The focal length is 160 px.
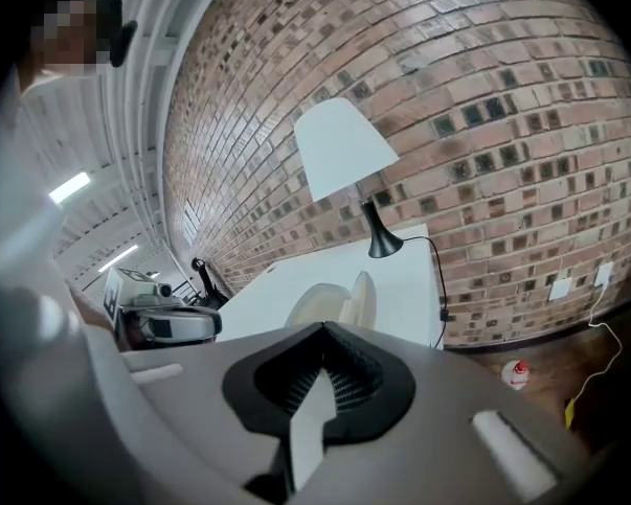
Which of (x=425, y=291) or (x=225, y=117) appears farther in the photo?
(x=225, y=117)

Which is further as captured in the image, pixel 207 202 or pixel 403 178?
pixel 207 202

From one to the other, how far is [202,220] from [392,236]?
1623 mm

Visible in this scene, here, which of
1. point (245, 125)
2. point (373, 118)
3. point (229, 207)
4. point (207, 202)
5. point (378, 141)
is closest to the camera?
point (378, 141)

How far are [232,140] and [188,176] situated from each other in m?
0.837

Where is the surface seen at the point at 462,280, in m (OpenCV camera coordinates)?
(0.487, 0.100, 0.408)

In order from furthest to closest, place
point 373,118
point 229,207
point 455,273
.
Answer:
point 229,207 > point 455,273 > point 373,118

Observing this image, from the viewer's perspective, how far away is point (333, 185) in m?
0.284

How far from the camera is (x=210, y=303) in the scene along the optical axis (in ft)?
6.259

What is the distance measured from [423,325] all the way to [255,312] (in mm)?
460

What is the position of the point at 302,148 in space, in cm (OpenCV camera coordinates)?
(-2.9, -22.4, 30.5)

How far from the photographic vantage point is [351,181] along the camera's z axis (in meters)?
0.265

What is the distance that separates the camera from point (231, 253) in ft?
4.221

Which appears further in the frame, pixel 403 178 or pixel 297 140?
pixel 403 178

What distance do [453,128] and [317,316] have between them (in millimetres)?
519

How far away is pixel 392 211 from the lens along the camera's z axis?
0.434m

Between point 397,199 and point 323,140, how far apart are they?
27.1 centimetres

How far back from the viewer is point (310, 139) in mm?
275

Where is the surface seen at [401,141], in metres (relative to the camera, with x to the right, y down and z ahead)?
(0.218, -0.284, 0.320)

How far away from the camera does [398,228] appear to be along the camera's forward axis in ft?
1.476

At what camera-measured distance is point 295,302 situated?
1.349ft

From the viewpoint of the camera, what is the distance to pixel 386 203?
0.432m

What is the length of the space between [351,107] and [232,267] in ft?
5.116
